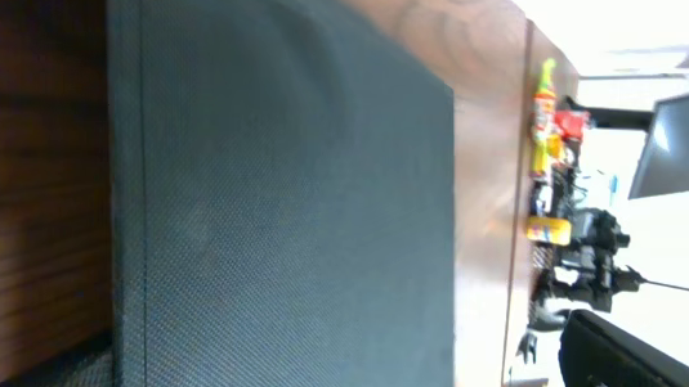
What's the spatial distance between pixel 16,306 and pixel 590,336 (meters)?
0.152
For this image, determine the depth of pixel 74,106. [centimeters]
13.2
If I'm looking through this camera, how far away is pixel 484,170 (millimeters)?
576
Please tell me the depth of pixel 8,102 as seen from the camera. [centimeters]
11.8
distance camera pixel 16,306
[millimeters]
127
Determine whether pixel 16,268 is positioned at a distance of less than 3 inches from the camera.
nope
